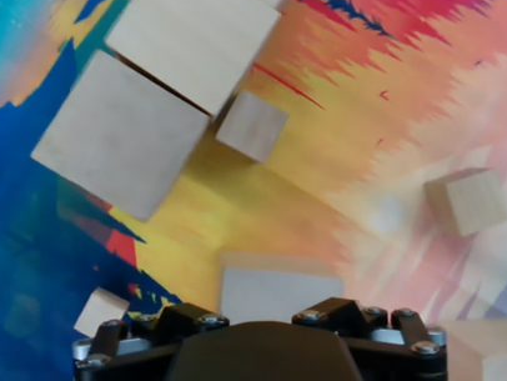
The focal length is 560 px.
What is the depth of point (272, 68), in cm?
32.6
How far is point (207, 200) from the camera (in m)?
0.322
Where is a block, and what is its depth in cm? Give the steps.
Location: (125, 131)
Edges: (65, 103), (179, 173)
Size in the image = √((179 - 65)² + (173 - 103)²) = 134 px
Actual size ≈ 6.0 cm
Distance = focal length × actual size / size in the image = 560 × 6.0 / 134 = 25.1 cm
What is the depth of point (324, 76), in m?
0.329
